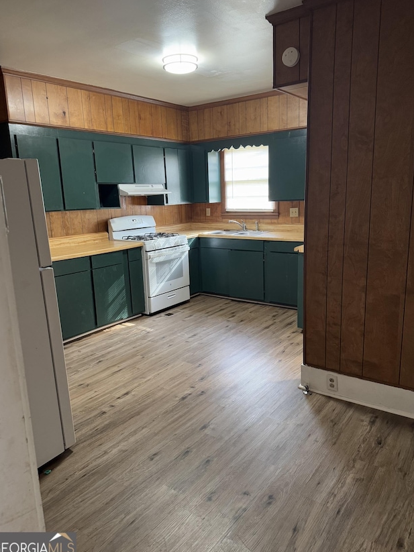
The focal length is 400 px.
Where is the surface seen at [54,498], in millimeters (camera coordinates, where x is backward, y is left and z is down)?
(-1905, 733, 1072)

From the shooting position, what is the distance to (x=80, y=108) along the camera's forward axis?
4.20 m

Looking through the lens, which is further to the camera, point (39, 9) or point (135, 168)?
point (135, 168)

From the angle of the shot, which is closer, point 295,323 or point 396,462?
point 396,462

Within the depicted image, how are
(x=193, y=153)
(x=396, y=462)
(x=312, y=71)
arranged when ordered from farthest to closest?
(x=193, y=153) → (x=312, y=71) → (x=396, y=462)

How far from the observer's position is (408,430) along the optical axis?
7.60 feet

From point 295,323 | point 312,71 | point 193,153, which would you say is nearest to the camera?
point 312,71

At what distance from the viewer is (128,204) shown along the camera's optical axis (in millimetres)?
5086

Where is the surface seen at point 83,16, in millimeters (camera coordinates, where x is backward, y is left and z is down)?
(-2604, 815, -1715)

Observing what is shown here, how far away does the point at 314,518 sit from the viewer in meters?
1.74

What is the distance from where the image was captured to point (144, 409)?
2660 millimetres

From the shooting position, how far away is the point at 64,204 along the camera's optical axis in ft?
13.4

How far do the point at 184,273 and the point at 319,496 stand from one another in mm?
3417

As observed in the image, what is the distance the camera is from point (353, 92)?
232 cm

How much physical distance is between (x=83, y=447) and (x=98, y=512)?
53cm

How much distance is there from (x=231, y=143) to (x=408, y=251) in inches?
137

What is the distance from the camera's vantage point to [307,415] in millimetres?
2521

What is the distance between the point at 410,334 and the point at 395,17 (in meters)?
1.77

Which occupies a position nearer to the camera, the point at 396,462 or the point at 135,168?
the point at 396,462

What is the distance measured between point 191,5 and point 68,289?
8.30 feet

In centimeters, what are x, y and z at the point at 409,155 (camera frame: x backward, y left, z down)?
(-221, -113, -67)

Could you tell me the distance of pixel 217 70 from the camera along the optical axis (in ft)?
12.7

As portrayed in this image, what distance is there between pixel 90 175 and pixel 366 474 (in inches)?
147
